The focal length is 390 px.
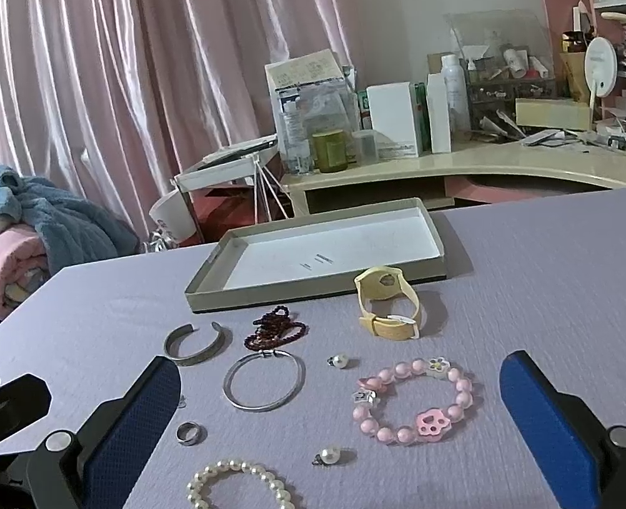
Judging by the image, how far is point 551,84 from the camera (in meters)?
0.935

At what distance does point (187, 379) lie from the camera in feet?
1.110

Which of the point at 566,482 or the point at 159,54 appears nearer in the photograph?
the point at 566,482

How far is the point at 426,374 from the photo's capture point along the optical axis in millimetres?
280

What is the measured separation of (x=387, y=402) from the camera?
0.265 m

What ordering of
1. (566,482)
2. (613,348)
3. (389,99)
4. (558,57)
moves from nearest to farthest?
(566,482)
(613,348)
(389,99)
(558,57)

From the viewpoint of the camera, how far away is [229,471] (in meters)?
0.236

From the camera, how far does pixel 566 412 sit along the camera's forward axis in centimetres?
6.9

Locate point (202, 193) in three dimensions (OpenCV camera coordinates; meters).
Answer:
(-0.340, -0.184, 1.138)

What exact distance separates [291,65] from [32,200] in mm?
925

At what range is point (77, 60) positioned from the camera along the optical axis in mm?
1071

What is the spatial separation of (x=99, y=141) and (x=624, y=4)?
1.678 metres

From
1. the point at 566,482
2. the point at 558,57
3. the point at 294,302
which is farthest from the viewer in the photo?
the point at 558,57

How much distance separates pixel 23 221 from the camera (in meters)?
0.973

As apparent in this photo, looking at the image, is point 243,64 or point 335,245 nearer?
point 335,245

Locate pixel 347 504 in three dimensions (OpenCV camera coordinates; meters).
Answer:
(0.018, 0.151, 0.197)

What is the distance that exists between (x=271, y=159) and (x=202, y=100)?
0.480m

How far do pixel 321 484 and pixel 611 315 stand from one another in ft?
0.922

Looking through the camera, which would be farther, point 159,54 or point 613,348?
point 159,54

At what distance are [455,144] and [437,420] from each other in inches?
34.72

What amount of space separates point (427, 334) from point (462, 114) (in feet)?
2.908

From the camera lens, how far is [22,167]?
1268 millimetres

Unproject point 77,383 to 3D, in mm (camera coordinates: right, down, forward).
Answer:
(-266, 144, 357)
